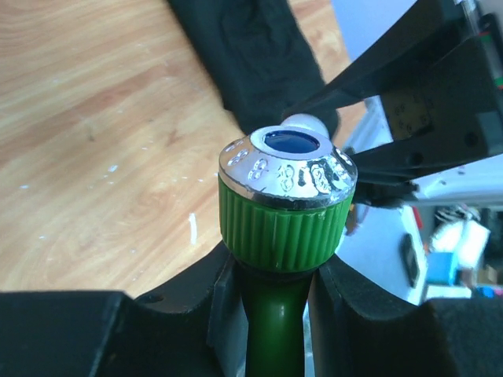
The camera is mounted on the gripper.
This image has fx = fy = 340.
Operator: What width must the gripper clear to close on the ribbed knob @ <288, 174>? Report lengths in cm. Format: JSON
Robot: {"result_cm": 3.5}
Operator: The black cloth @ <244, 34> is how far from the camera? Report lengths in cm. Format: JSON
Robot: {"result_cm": 43.5}
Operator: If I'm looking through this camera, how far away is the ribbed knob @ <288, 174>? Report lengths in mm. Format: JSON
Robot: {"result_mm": 84}
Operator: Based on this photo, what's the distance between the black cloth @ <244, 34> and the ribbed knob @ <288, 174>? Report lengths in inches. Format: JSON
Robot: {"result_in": 16.0}
